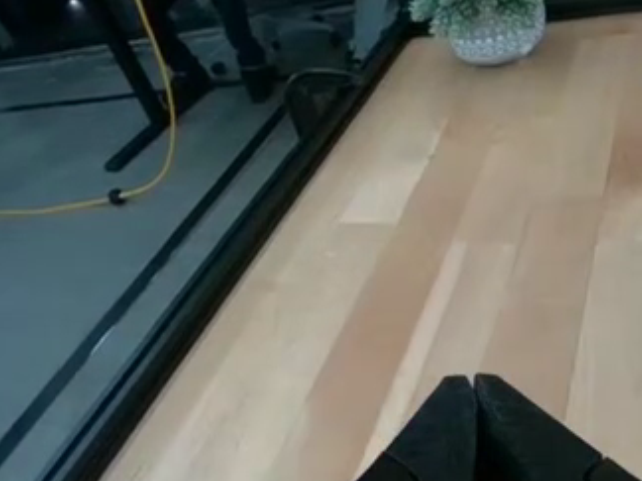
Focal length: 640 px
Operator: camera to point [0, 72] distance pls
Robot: 5.038 meters, roughly.
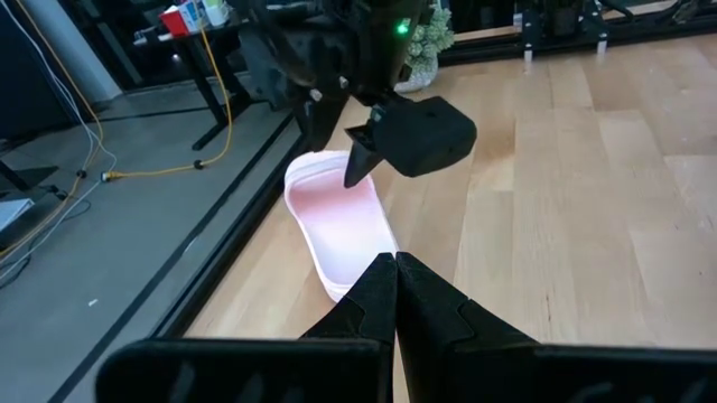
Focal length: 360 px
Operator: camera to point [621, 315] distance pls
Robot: 0.262 meters, roughly.
